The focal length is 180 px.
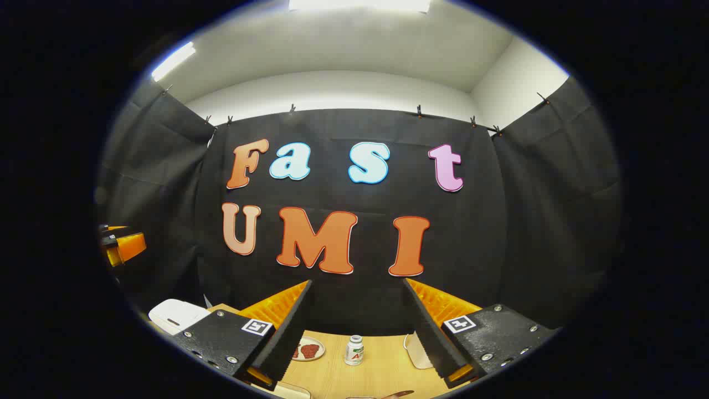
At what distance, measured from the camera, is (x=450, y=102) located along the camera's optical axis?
1595 mm

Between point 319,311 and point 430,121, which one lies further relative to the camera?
point 430,121

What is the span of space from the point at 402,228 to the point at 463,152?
61.9 centimetres

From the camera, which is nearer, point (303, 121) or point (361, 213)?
point (361, 213)

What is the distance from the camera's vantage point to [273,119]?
89.8 centimetres

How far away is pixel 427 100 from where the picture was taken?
62.17 inches

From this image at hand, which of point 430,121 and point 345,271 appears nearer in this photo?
point 345,271

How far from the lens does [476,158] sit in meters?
0.821

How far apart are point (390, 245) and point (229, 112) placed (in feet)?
7.072

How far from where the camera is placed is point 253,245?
0.744 meters

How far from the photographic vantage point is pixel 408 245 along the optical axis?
0.738 metres

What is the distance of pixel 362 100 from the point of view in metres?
1.512

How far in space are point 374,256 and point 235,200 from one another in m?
0.769

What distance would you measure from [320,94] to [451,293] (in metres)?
2.116

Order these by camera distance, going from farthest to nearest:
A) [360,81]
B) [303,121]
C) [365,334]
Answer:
[360,81] → [303,121] → [365,334]

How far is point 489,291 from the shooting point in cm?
57.9

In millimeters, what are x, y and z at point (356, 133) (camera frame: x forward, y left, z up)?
(877, -2, 414)

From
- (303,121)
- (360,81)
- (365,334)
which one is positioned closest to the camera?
(365,334)

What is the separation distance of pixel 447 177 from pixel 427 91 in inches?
65.18

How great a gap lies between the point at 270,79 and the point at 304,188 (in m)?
1.961

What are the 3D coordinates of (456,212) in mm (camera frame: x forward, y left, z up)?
(755, -477, -53)

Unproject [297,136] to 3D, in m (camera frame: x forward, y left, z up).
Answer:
(0.868, 0.324, 0.413)

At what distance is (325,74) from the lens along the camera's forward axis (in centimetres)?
156.7
